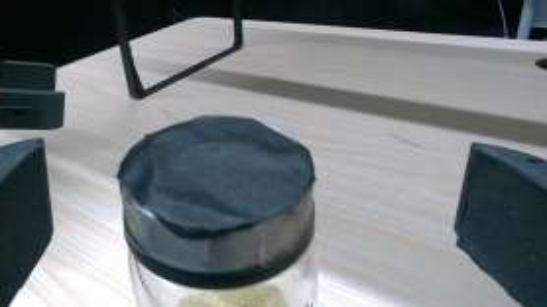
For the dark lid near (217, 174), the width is 4.8 cm.
